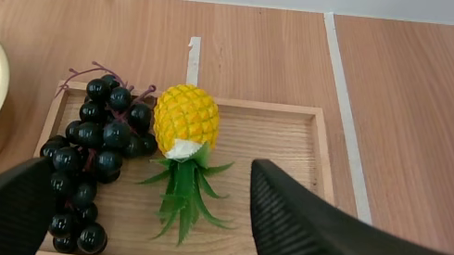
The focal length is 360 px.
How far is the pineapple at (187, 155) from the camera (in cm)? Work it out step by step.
Real size: about 12.8 cm
Opposite edges: (182, 240), (192, 85)
Size in pixels = sqrt((192 - 182)^2 + (240 - 85)^2) = 155 px
Distance from the camera = focal length * real size / size in pixels = 360 * 12.8 / 155 = 29.7 cm
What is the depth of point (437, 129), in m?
0.371
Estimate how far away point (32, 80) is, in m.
0.383
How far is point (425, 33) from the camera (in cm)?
44.3
